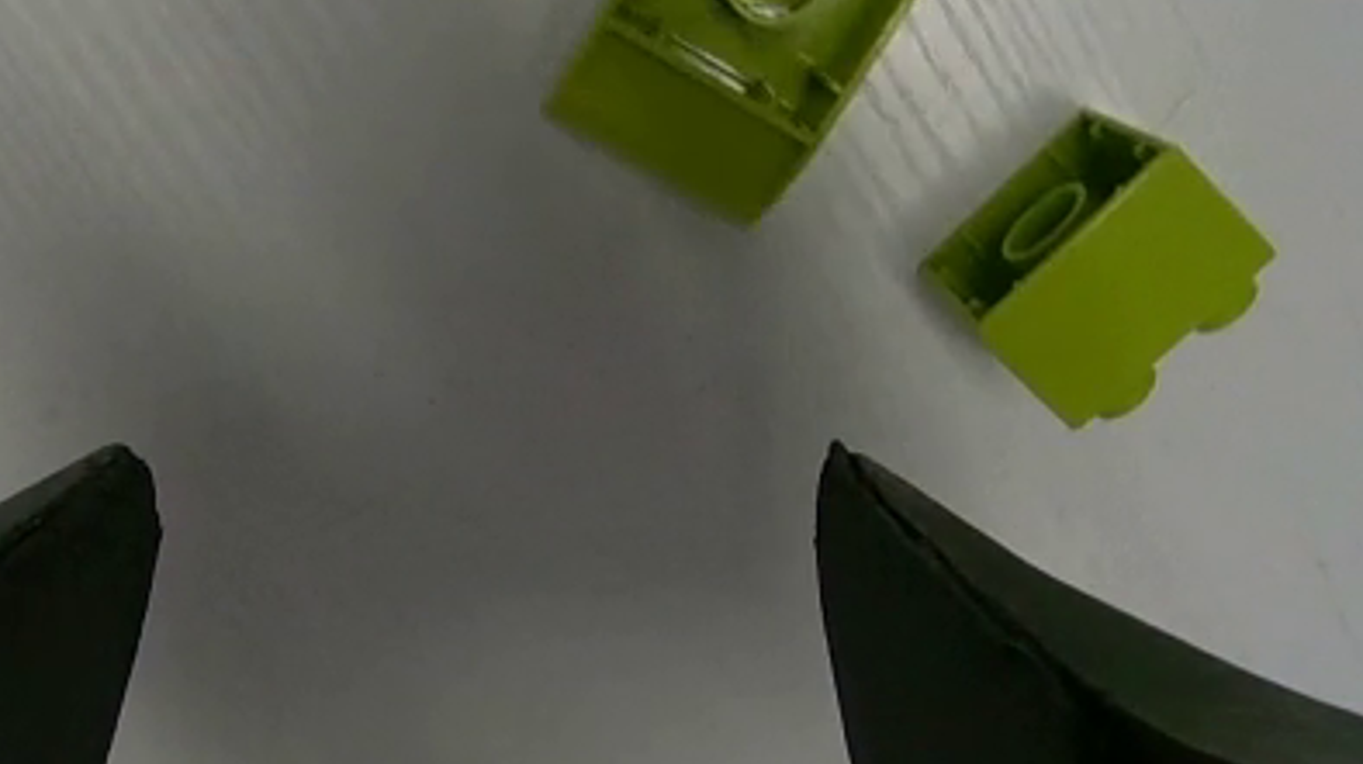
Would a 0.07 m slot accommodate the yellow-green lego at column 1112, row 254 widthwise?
Yes.
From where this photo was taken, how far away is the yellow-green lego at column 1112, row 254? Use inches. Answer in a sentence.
The depth of the yellow-green lego at column 1112, row 254 is 6.3 in.
